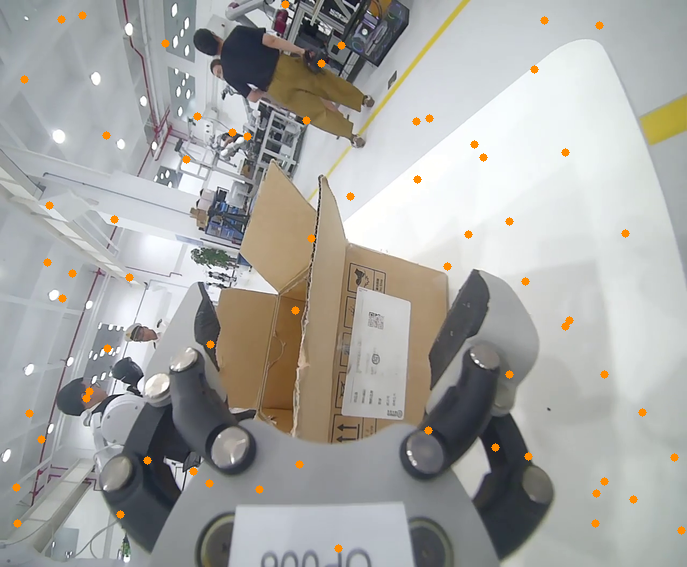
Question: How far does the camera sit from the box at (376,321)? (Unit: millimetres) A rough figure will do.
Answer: 269 mm

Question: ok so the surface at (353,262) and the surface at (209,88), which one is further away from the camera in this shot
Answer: the surface at (209,88)

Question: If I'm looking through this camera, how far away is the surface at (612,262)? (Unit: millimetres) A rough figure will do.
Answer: 188 mm

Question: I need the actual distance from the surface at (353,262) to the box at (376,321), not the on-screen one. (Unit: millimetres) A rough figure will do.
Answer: 67 mm

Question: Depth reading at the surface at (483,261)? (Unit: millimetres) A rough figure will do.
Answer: 299 mm

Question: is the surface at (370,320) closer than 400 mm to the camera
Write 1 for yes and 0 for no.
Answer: 1

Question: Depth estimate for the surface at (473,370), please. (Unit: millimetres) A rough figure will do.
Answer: 71 mm

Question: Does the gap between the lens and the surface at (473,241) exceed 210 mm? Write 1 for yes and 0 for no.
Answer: 1

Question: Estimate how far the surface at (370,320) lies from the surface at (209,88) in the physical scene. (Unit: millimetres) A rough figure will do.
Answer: 7188 mm

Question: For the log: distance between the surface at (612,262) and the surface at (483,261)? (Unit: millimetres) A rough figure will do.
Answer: 121 mm

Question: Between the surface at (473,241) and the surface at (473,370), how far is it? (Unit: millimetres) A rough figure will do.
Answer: 291 mm

